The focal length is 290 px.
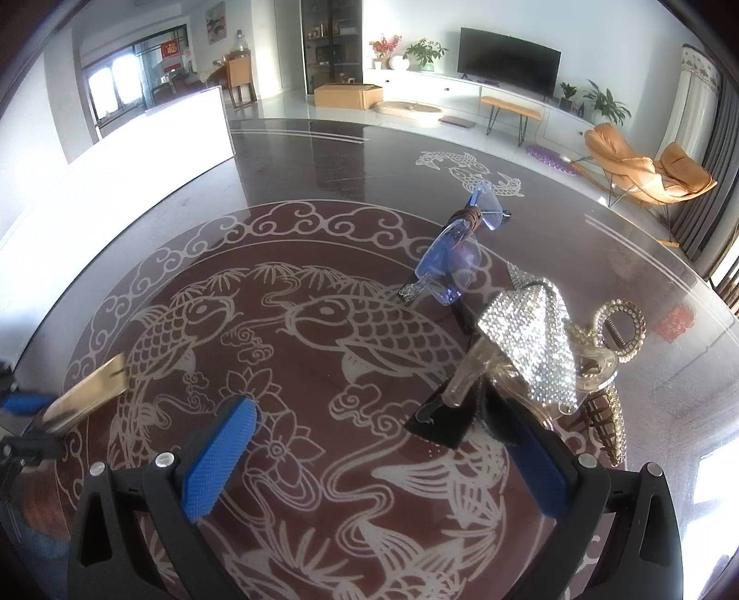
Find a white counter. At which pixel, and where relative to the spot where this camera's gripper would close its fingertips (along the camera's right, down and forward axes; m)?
(162,134), offset (-0.191, -0.202, 0.031)

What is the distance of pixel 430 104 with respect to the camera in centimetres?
212.4

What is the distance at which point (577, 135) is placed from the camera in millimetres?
1579

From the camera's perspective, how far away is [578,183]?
141.4 centimetres

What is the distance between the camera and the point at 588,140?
1.140 metres

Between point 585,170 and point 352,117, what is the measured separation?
76.79 inches

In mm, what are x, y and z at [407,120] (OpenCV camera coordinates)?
(283, -1676, 1962)

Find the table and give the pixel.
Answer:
(324, 153)

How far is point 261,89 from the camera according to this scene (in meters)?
2.763

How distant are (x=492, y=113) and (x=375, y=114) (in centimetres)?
104.5

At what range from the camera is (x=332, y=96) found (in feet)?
7.191

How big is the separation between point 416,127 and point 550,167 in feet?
3.497

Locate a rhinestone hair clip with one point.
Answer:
[531, 333]

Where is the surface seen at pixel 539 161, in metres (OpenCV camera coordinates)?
(1.210, -1.157, 1.584)

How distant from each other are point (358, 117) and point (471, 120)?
1.026 meters

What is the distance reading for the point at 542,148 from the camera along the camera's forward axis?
173.4cm

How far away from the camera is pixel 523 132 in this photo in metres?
1.806
